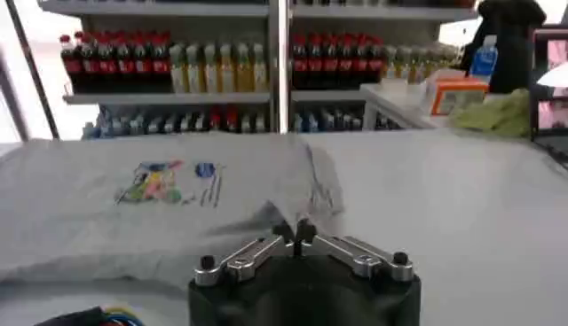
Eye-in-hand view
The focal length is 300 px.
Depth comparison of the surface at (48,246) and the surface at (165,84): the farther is the surface at (165,84).
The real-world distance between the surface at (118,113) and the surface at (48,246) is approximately 1.38 meters.
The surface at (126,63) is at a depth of 1.24 meters.
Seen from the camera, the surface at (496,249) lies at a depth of 0.33 meters.
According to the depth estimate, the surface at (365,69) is 1.38 meters from the camera.
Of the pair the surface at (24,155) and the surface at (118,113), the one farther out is the surface at (118,113).
